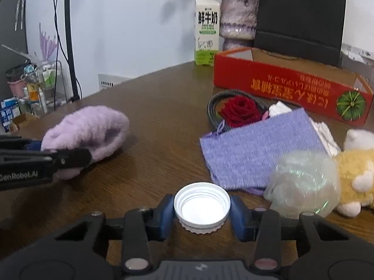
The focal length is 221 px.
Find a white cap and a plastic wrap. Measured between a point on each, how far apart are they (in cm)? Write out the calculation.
White cap: pixel (201, 206), depth ≈ 13.8 cm
Plastic wrap: pixel (302, 182), depth ≈ 14.0 cm
Difference across the image ≈ 7.1 cm
Depth difference = 14.0 - 13.8 = 0.2 cm
Distance = √(difference across the image² + depth difference²) = √(7.1² + 0.2²) = 7.1 cm
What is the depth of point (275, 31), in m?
0.540
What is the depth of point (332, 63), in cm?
49.0
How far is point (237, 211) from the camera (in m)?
0.113
